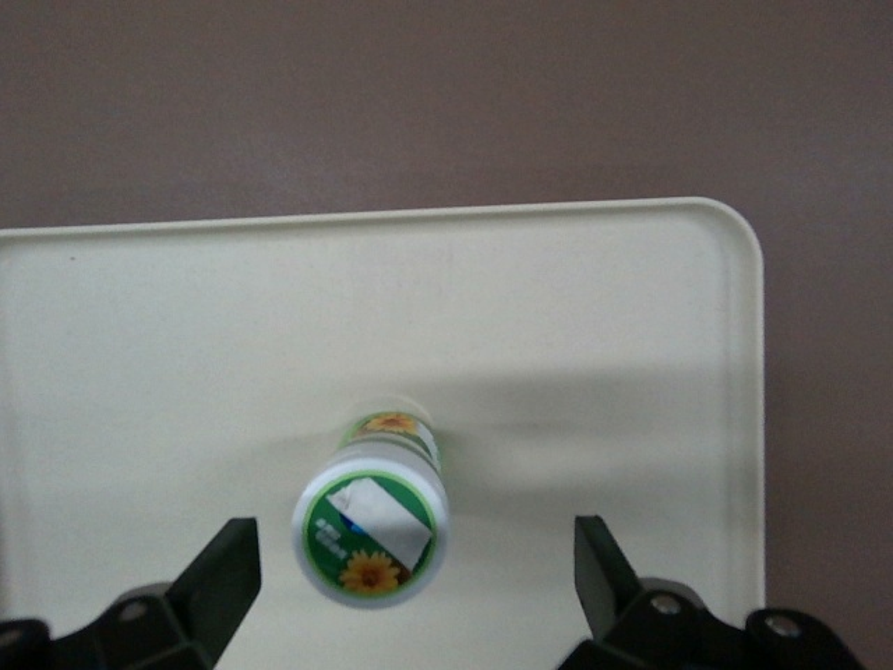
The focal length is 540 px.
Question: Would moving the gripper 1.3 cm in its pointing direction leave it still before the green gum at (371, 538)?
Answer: Yes.

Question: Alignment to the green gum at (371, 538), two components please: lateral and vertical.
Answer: Shift 1.8 cm to the left and 1.8 cm down.

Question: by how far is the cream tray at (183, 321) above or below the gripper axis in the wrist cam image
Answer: Go 4.6 cm up.

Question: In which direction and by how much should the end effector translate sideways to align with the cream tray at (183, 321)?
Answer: From here, 12.1 cm to the left.

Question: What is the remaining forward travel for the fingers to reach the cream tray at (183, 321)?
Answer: Approx. 11.0 cm.

